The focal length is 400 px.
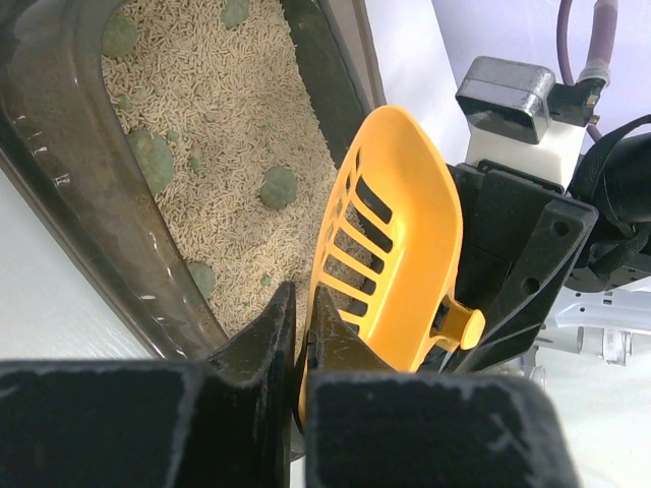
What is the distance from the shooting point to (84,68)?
5.86 inches

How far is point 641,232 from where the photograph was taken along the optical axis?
263 mm

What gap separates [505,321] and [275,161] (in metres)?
0.22

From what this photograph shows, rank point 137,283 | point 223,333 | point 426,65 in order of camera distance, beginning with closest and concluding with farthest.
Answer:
point 137,283
point 223,333
point 426,65

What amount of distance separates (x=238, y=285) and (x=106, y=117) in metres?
0.18

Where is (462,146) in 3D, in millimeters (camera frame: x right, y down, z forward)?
(231, -167, 663)

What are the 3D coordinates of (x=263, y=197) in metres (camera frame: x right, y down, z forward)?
(-0.049, -0.040, 0.327)

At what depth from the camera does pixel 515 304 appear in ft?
0.68

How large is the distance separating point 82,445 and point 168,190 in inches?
9.45

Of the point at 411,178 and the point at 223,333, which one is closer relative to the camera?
the point at 411,178

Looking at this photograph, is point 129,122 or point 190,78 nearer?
point 129,122

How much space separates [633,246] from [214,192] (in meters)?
0.29

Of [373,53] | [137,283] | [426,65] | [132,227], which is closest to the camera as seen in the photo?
[132,227]

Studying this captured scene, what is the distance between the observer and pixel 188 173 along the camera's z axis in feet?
0.88

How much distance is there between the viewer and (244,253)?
319mm

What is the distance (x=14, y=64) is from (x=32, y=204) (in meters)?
0.06

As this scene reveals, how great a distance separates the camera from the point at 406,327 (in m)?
0.19

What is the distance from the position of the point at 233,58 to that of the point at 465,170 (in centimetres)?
19.0

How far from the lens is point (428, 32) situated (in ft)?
1.87

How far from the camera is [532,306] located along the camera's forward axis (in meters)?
0.21

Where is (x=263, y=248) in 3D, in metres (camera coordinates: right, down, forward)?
(-0.050, 0.002, 0.333)

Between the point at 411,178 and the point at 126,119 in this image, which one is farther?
the point at 126,119

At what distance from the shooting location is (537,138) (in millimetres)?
204
